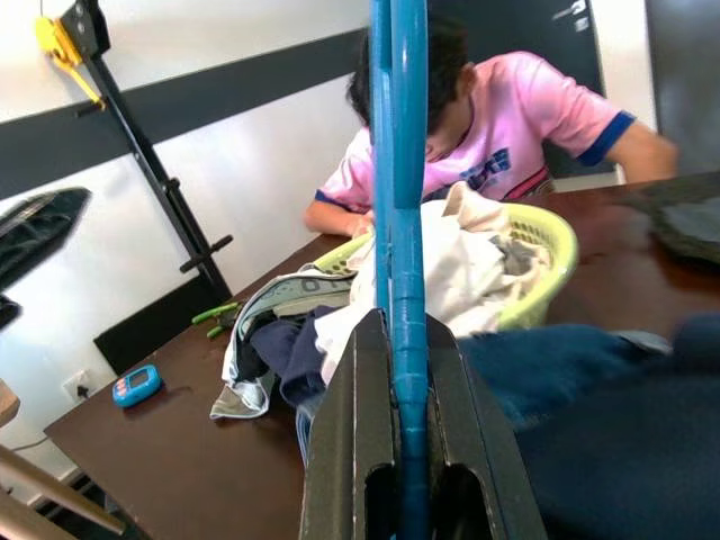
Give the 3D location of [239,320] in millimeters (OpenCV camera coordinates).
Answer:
(-113, 52, 417)

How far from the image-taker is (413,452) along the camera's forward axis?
0.073m

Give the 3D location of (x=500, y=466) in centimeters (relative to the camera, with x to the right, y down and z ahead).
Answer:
(2.0, 3.0, 6.6)

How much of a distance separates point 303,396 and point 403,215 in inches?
10.11

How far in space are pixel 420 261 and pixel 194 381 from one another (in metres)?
0.565

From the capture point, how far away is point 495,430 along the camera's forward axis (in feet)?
0.234

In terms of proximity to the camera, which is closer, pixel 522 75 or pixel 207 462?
pixel 207 462

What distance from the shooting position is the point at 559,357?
0.249m

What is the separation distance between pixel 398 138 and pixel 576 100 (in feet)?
2.725

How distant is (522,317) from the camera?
0.328 m

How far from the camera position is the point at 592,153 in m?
0.810

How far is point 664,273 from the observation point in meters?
0.417

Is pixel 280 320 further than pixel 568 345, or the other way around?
pixel 280 320

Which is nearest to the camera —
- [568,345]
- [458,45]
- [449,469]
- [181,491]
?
[449,469]

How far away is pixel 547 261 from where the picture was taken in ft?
1.259

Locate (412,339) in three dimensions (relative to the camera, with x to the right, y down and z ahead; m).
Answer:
(0.009, 0.013, 0.079)

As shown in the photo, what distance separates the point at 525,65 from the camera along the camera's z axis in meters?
0.793

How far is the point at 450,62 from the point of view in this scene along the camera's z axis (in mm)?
725

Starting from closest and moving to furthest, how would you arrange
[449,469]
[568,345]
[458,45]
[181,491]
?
[449,469]
[568,345]
[181,491]
[458,45]

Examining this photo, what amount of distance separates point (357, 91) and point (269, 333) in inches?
18.51

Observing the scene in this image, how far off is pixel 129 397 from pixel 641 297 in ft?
1.968

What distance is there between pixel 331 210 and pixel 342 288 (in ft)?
1.851

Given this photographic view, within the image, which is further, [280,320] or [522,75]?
[522,75]
